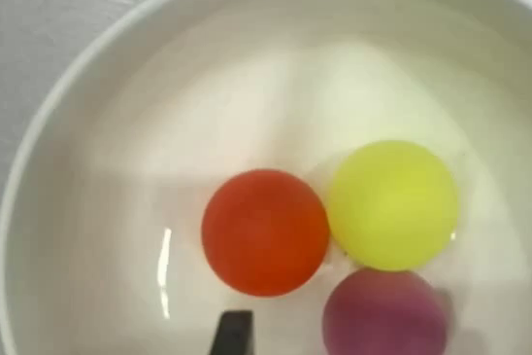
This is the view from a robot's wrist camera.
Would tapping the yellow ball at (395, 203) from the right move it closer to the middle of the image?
yes

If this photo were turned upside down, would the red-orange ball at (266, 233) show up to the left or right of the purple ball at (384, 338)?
right

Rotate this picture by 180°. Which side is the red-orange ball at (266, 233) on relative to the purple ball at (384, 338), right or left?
right

